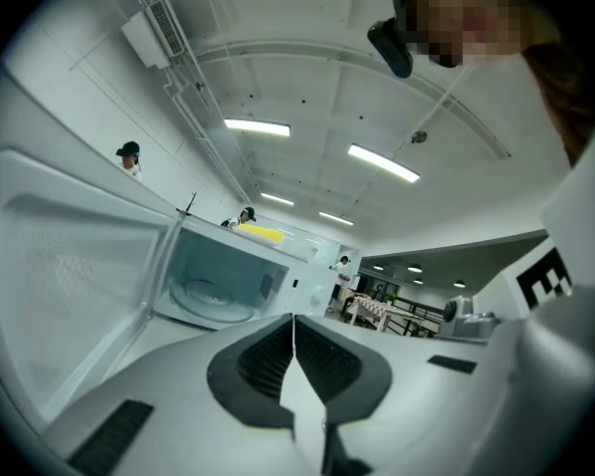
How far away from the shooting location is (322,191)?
14.843 ft

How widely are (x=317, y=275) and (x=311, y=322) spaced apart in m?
0.291

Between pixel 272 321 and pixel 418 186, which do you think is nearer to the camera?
pixel 272 321

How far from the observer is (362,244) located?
4889 mm

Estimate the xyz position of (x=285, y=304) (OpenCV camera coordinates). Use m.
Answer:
(-0.032, 0.174, 0.374)

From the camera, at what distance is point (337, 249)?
482.3cm

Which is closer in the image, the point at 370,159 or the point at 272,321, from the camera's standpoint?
the point at 272,321

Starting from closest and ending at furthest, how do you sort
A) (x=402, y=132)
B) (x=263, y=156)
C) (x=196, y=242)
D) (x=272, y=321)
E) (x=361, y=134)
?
(x=272, y=321)
(x=196, y=242)
(x=402, y=132)
(x=361, y=134)
(x=263, y=156)

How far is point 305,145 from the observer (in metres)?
3.049

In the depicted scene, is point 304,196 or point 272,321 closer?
point 272,321

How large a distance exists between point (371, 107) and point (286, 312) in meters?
2.957

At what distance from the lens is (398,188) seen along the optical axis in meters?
3.193

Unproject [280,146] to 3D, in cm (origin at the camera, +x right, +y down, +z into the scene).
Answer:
(-41.1, -220.1, 328.0)

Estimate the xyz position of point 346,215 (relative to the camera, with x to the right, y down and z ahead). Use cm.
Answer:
(177.5, -80.8, 524.3)

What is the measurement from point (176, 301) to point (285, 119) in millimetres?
3305

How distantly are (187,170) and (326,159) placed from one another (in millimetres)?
3215

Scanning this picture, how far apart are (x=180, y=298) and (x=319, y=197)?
492.9 centimetres

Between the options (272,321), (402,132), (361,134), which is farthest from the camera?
(361,134)

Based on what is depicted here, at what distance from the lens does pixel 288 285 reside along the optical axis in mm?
379

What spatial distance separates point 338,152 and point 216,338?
142.01 inches

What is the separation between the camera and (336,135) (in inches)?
101.48

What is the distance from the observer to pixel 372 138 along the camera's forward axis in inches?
92.46

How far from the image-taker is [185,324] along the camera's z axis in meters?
0.272
